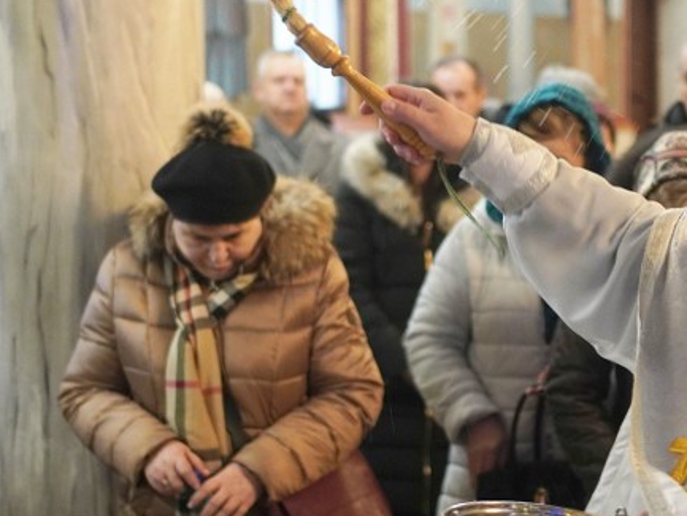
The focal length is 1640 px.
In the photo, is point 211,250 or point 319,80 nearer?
point 211,250

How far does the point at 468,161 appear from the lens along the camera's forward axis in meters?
2.42

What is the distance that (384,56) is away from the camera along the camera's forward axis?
12547mm

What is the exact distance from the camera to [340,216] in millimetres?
4667

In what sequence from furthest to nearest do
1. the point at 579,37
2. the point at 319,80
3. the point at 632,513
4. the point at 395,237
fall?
the point at 579,37 → the point at 319,80 → the point at 395,237 → the point at 632,513

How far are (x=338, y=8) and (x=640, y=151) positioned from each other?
9.09 m

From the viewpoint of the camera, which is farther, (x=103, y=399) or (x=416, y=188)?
(x=416, y=188)

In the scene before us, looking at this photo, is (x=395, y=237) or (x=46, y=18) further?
(x=395, y=237)

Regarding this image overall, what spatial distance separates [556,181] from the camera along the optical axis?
246 cm

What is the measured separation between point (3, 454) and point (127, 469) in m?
0.59

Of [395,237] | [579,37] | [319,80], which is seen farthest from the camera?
[579,37]

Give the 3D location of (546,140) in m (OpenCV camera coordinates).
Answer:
(0.43, -0.25, 3.51)

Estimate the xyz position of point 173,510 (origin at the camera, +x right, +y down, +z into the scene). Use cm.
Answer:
(-36, 53, 352)

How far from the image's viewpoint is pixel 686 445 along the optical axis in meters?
2.33

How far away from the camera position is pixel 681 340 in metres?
2.44

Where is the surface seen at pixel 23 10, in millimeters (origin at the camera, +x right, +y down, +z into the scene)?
(-712, -552, 3733)

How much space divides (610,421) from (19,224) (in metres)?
1.41

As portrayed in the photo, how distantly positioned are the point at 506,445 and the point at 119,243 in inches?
41.0

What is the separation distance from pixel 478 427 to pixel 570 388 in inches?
15.6

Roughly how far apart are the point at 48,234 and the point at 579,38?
31.5 ft

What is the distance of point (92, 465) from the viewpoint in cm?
385

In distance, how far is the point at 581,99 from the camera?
3.52 metres

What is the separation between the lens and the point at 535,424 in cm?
384
